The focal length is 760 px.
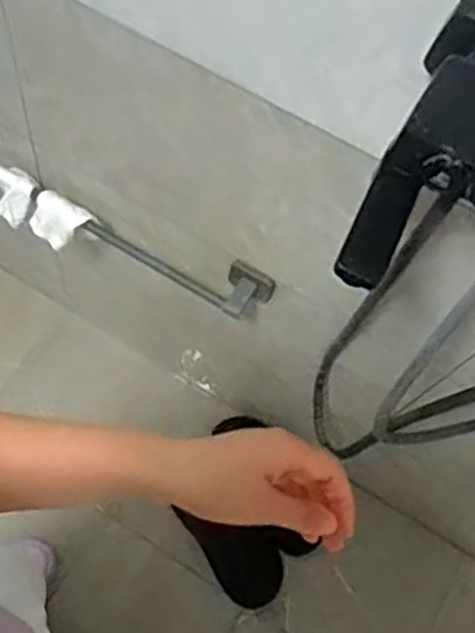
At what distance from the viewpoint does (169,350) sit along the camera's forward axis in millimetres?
1489

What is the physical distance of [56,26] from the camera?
2.577 ft

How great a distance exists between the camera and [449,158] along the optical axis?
18.41 inches

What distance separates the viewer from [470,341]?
84.6cm

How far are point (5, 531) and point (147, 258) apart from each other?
67.7 cm

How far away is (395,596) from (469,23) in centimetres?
124.3

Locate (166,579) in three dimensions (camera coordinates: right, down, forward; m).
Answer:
(-0.139, 0.505, 1.437)

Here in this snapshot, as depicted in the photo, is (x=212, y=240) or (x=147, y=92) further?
(x=212, y=240)

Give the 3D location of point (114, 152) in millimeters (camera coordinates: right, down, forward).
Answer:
(-153, -202, 924)

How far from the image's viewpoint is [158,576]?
56.59 inches

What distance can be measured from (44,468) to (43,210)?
64.2cm

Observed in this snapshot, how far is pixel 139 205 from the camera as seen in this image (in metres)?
0.99

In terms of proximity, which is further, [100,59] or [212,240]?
[212,240]

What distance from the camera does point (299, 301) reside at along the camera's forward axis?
104.7 cm

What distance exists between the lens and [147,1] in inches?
26.78

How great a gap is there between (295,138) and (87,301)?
33.48 inches

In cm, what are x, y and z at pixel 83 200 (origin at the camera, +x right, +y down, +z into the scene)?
(-22.0, -16.5, 105.8)

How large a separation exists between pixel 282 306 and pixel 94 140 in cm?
34.4

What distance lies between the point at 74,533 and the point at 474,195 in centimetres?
117.3

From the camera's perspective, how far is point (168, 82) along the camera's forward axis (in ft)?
2.49
